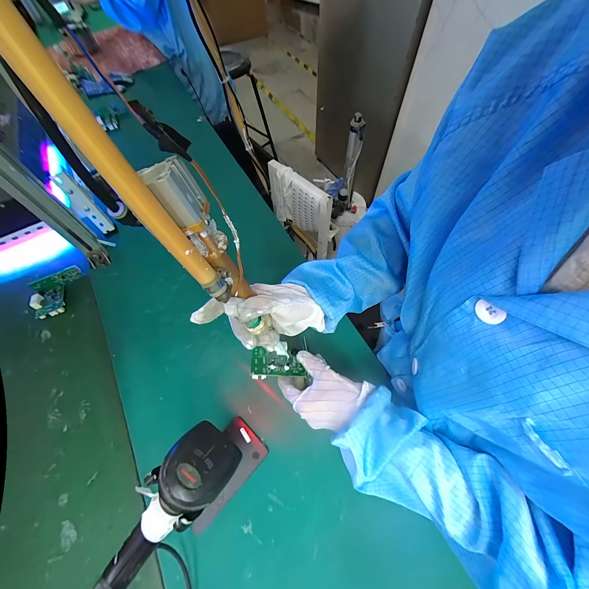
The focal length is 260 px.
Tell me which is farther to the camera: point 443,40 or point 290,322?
point 443,40

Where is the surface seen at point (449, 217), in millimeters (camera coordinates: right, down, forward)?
(150, -74, 256)

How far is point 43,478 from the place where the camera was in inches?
17.31

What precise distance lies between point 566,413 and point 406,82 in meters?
1.17

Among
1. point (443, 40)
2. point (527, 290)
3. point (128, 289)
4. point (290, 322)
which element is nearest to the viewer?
point (527, 290)

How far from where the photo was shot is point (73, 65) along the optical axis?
4.009 feet

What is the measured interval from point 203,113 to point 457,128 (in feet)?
4.45

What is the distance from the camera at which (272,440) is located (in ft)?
1.47

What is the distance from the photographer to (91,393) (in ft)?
1.65

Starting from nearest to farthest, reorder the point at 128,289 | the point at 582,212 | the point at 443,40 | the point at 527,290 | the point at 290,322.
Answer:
the point at 582,212
the point at 527,290
the point at 290,322
the point at 128,289
the point at 443,40

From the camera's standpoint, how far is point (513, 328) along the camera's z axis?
18.6 centimetres

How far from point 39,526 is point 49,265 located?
0.53 meters

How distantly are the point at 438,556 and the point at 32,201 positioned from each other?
0.88 m

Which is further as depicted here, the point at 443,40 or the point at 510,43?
the point at 443,40

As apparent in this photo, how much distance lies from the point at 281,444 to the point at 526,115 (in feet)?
1.62

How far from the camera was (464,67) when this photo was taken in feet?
2.93

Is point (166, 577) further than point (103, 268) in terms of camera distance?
No

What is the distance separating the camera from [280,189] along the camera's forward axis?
81.6 centimetres

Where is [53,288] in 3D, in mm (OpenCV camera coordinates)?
(-554, -14, 607)

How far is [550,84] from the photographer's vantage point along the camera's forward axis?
0.558 feet

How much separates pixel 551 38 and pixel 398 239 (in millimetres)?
217

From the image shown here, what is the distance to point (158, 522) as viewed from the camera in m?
0.26

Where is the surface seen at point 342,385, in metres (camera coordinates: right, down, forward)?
(0.057, 0.109, 0.317)
